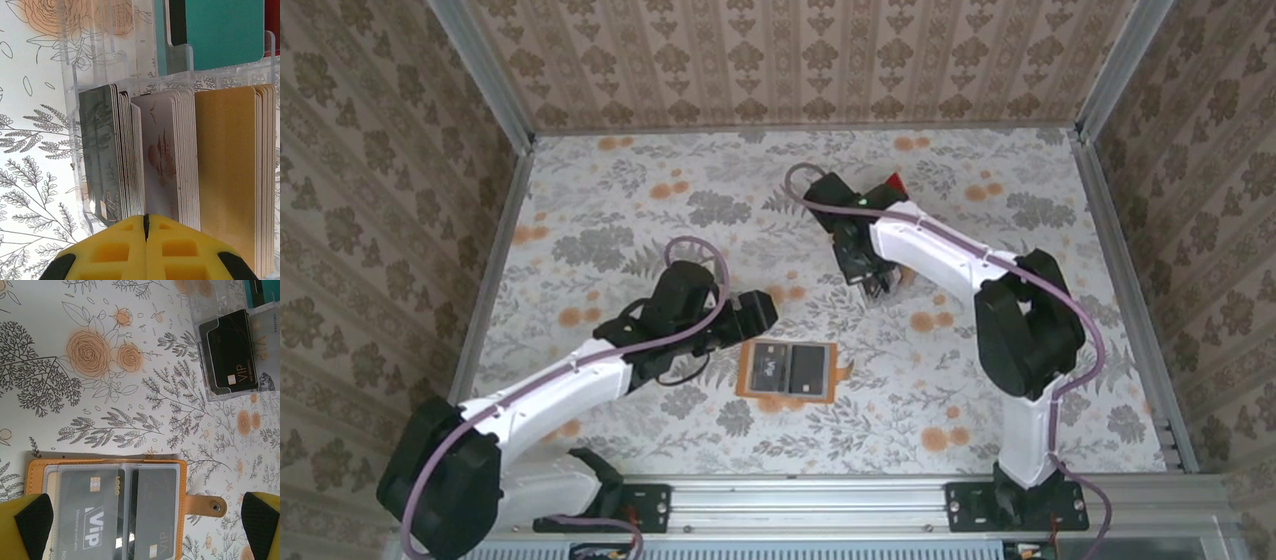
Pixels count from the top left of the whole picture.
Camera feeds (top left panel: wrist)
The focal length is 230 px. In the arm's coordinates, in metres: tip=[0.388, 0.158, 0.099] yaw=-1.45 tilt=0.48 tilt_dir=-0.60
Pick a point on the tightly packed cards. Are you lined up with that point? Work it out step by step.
Tightly packed cards: pixel (164, 163)
Spot straight below the gripper: (134, 211)
Offset right in the image: about 0.014 m
Offset up in the image: about 0.023 m
Image right, in the arm's axes = (cos(yaw), sin(yaw)) = (cos(-1.45), sin(-1.45)) = (0.121, -0.993)
Image up, in the arm's axes = (-sin(yaw), cos(yaw)) = (0.993, 0.121)
Move = offset right * image right + offset up * image up = 0.014 * (0.121, -0.993) + 0.023 * (0.993, 0.121) = (0.025, -0.011) m
Goal = tip + move = (0.388, 0.158) + (0.025, -0.011) = (0.413, 0.147) m
Length of the move = sqrt(0.025^2 + (-0.011)^2) = 0.027 m
Lined up (within 0.02 m)? 0.027 >= 0.02, so no
